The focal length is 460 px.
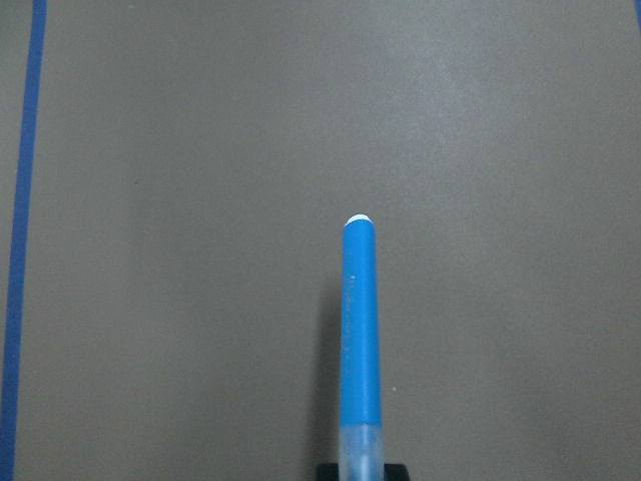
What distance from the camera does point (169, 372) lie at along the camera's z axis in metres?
0.265

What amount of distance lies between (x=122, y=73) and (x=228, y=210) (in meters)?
0.121

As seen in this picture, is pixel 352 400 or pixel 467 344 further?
pixel 467 344

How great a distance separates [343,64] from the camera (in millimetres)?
297

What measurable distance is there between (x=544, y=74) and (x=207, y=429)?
29.2 centimetres

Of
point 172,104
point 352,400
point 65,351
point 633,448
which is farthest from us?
point 172,104

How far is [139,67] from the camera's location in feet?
1.000

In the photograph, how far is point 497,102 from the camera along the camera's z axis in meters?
0.286

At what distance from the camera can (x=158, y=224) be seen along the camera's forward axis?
28.3cm

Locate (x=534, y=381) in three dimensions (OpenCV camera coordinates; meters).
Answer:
(0.117, 0.078, 0.253)

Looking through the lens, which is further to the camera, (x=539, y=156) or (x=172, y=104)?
(x=172, y=104)

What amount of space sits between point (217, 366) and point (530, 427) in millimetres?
175

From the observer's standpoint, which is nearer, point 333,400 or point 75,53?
point 333,400

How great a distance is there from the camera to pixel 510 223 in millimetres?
271

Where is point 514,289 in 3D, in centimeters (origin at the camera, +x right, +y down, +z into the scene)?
(11.0, 2.9, 26.3)

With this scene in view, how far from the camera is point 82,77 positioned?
1.004 feet

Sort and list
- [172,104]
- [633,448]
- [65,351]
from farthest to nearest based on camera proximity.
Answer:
[172,104] → [65,351] → [633,448]

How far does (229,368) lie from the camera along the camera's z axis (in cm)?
26.3

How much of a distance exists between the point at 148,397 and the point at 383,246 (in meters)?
0.160

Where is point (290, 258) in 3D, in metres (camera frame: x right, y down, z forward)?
(-0.018, 0.011, 0.274)

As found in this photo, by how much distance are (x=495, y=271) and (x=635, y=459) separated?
0.395 feet

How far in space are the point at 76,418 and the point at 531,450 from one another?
0.253 meters

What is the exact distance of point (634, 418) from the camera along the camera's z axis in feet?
0.808
